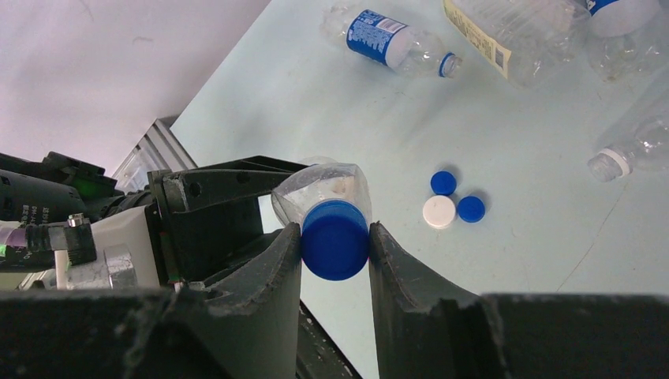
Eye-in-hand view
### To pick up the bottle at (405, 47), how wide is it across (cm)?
5.9 cm

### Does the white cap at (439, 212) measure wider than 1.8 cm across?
yes

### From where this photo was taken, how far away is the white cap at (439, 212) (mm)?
407 mm

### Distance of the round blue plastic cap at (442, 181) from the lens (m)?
0.416 m

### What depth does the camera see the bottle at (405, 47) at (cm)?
44.4 cm

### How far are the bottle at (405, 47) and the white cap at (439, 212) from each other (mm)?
220 mm

